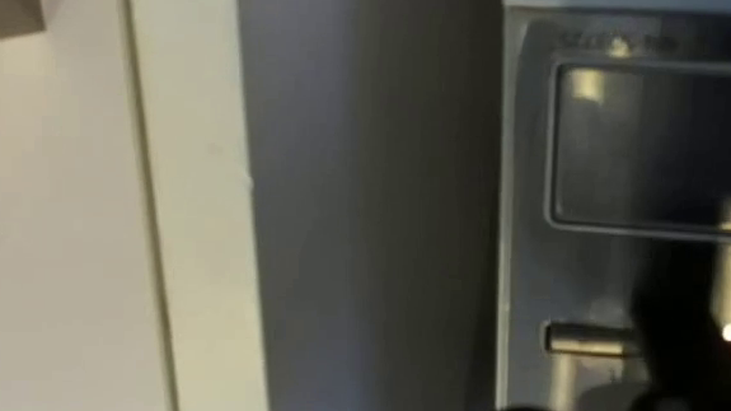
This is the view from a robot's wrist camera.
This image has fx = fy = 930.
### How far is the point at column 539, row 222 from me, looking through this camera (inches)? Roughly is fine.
6 inches

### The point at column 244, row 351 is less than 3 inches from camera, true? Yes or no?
no

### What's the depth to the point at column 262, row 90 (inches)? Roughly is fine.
7 inches

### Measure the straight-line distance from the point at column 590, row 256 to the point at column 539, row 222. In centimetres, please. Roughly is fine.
1 centimetre

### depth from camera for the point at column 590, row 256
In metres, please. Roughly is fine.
0.16 metres

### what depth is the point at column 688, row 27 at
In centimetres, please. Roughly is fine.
15 centimetres

